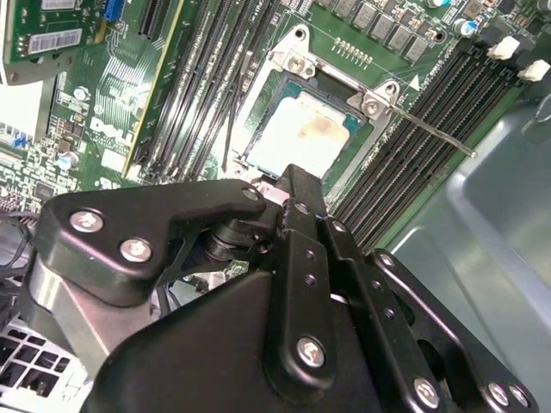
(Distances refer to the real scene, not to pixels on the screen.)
Measure the straight-line distance from the spot at pixel (387, 294) to the spot at pixel (89, 53).

7.4 inches

For the log: distance between the spot at pixel (434, 189) and the spot at pixel (396, 85)?

2.9 inches

distance from camera to the spot at pixel (409, 209)?

8.7 inches

Please tell me the depth of the spot at pixel (115, 49) as seen from the camera.

7.1 inches

which is deeper the spot at pixel (89, 53) or the spot at pixel (434, 189)

the spot at pixel (434, 189)

What's nearer the camera in this picture, the spot at pixel (396, 85) or the spot at pixel (387, 294)?

the spot at pixel (387, 294)

